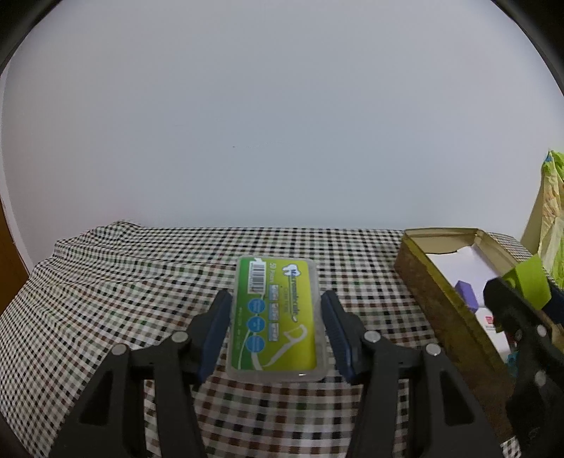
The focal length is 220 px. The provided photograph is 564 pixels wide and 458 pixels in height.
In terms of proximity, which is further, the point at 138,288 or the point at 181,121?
the point at 181,121

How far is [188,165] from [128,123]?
0.18m

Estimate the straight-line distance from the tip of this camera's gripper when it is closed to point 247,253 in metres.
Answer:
0.17

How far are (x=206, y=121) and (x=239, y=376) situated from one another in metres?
0.36

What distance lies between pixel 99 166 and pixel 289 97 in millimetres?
440

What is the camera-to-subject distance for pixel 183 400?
4.4 cm

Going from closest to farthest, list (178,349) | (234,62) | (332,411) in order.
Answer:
1. (178,349)
2. (332,411)
3. (234,62)

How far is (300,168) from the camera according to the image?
13.22 inches

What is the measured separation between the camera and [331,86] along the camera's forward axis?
0.857 feet

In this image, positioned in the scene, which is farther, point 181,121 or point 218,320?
point 181,121

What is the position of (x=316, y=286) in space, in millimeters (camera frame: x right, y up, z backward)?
(22, -26, -117)

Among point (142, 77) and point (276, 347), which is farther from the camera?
point (142, 77)

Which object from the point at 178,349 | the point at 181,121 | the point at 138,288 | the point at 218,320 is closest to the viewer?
the point at 178,349

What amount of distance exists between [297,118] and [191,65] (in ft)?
0.69

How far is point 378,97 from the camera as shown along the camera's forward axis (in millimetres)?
257

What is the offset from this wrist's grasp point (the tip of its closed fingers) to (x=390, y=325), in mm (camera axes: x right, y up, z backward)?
(111, -49, -48)

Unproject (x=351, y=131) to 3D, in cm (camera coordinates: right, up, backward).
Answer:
(11.7, 16.9, -29.4)

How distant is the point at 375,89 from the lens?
0.25 meters

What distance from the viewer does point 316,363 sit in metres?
0.09

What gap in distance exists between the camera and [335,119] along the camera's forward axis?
289mm

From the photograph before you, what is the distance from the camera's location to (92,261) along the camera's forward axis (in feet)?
0.88

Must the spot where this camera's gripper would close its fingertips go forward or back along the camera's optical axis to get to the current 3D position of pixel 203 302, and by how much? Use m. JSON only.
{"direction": "forward", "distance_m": 0.083}

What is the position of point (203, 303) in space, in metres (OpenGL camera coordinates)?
(-0.076, -0.067, -0.212)

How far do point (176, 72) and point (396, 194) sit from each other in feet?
1.47

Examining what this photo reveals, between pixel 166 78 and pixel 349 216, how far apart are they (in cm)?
41.8

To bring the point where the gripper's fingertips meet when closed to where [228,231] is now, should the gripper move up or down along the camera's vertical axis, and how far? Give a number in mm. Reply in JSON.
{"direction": "up", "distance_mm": 47}

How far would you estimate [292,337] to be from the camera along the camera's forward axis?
9.6 cm
